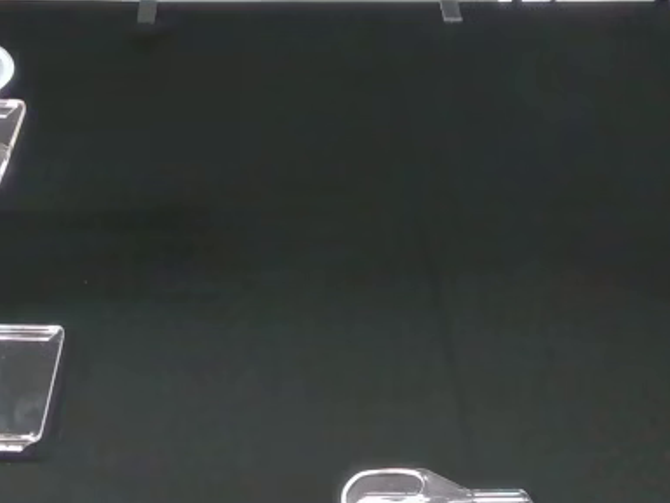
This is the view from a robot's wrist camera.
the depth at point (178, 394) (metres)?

0.656 m

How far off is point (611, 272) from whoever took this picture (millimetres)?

772 mm

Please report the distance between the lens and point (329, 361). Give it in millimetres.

687 mm

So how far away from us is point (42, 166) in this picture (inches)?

32.6 in

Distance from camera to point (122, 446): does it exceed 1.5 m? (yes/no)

No

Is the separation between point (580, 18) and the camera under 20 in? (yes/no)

No

